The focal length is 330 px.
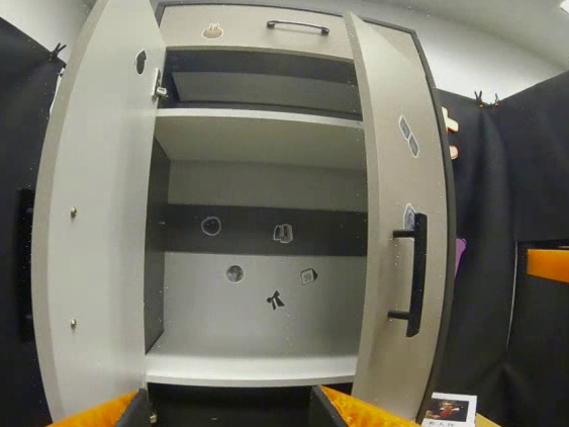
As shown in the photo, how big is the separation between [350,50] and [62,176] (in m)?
0.540

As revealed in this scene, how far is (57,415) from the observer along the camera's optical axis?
149mm

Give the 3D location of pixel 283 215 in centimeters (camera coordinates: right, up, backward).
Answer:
(-0.2, -0.4, -72.2)

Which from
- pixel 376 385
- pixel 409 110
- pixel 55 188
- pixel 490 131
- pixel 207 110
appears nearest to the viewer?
pixel 55 188

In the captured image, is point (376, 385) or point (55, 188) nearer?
point (55, 188)

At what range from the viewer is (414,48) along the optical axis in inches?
21.51

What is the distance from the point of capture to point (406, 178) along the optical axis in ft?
1.144

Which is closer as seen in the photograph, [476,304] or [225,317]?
[225,317]

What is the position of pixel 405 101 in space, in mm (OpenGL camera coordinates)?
(166, 172, -391)

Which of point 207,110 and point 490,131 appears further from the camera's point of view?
point 490,131

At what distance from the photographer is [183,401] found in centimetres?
58.8

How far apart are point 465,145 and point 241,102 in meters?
0.861

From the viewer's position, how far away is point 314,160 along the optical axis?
0.698 meters

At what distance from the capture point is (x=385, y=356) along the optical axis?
0.970 feet

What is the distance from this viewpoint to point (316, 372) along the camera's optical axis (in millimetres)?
453

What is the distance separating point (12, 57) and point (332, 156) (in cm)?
105.1

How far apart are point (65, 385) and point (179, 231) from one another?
0.522m

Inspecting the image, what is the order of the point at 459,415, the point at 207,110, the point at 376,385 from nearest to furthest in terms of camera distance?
the point at 376,385, the point at 207,110, the point at 459,415

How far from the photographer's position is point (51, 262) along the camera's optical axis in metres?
0.171

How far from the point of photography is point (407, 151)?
14.27 inches

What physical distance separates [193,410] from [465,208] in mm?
1088

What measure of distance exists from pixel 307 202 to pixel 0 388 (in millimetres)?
1099

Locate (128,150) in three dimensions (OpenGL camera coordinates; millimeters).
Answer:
(-177, 89, -340)
